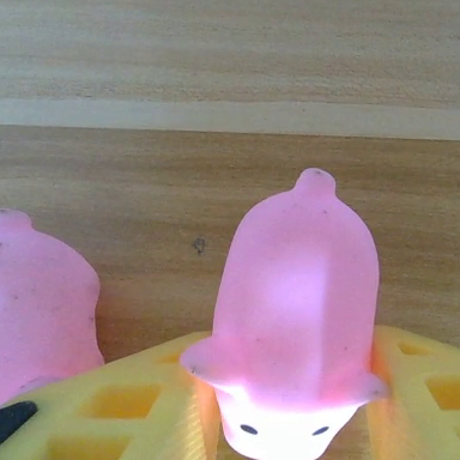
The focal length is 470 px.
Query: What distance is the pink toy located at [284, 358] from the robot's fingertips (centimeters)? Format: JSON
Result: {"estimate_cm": 2.2}
